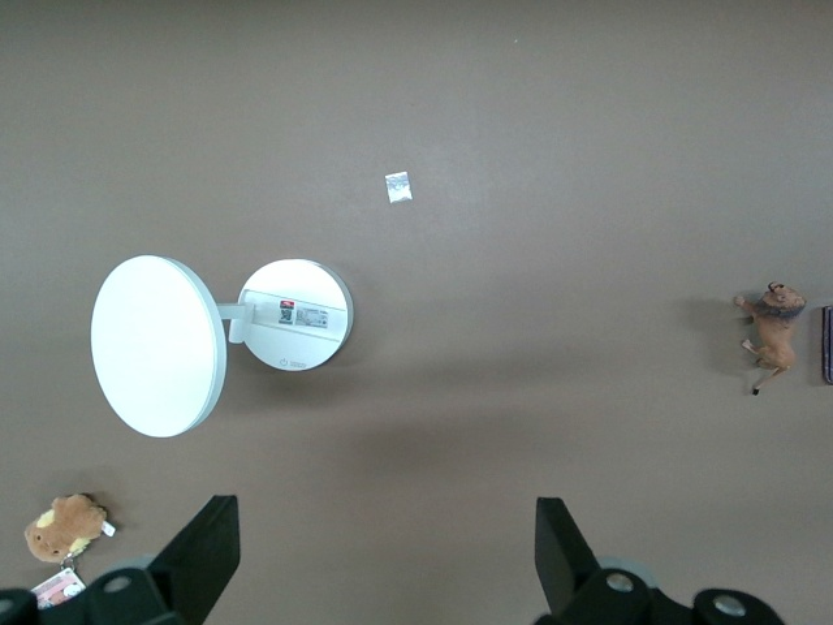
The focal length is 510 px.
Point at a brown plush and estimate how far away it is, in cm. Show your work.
Location: (65, 527)
Opposite edges: (47, 510), (84, 547)
Span in the image = √((84 - 47)² + (547 - 510)²) = 52 px
Actual span ≈ 5.8 cm
Depth = focal length × actual span / span in the image = 510 × 5.8 / 52 = 56.9 cm
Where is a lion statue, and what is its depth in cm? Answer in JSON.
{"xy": [771, 333], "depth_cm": 52.5}
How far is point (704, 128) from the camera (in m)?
0.528
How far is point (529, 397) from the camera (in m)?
0.566
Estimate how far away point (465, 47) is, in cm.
52.3
